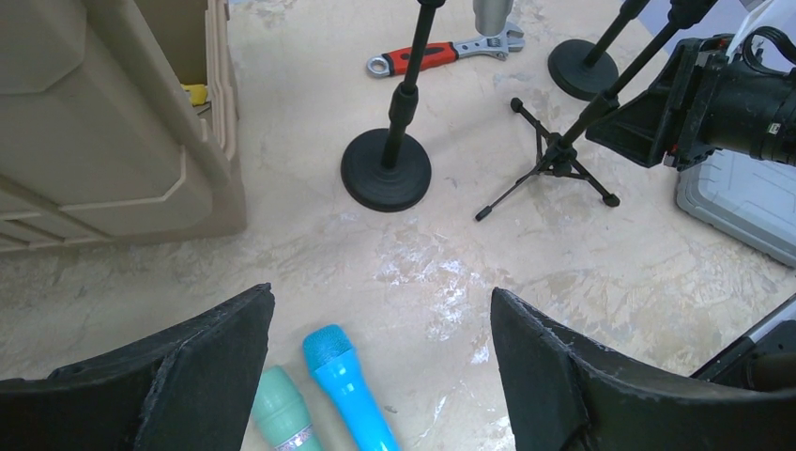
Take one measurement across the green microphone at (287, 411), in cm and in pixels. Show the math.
True size: about 4.3 cm
Opposite edges: (256, 424), (305, 405)
Size in pixels = sqrt((305 - 256)^2 + (424 - 405)^2) = 53 px
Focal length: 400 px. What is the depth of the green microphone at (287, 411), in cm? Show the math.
Depth = focal length * true size / size in pixels = 400 * 4.3 / 53 = 32.5 cm
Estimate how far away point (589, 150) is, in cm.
56.2
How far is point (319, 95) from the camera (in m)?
0.52
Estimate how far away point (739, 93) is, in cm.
28.4
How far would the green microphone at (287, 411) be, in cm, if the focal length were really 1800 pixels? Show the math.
Depth = focal length * true size / size in pixels = 1800 * 4.3 / 53 = 146.0 cm
